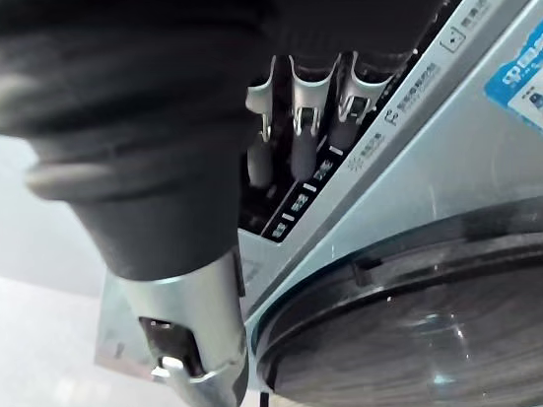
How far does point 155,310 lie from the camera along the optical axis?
0.072m

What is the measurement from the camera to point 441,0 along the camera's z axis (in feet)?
0.182

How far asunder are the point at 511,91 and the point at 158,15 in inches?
5.03

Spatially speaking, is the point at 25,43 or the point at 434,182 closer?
the point at 25,43

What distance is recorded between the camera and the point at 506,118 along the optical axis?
4.73 inches

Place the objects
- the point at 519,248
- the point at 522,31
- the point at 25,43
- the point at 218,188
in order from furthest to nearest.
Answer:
the point at 519,248
the point at 522,31
the point at 218,188
the point at 25,43

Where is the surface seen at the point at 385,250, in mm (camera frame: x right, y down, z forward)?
(64, 27, 168)

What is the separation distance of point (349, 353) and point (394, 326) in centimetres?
5.1

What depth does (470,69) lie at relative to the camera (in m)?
0.108

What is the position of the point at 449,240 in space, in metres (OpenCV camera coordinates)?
(0.092, 0.019, 0.155)

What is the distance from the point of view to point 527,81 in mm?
110

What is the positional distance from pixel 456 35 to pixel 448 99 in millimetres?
22

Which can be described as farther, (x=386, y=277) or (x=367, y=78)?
(x=386, y=277)

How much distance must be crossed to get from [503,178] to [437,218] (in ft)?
0.108

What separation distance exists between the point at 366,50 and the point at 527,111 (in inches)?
3.74

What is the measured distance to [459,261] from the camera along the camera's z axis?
0.150 metres

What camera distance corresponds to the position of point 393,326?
0.605 feet

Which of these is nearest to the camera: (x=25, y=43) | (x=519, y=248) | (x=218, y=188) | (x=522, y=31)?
(x=25, y=43)

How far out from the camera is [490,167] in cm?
13.5

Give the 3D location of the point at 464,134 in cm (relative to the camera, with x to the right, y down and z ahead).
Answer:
(8.0, -2.9, 12.5)

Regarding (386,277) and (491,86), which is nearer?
(491,86)

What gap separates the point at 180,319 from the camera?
7.3cm
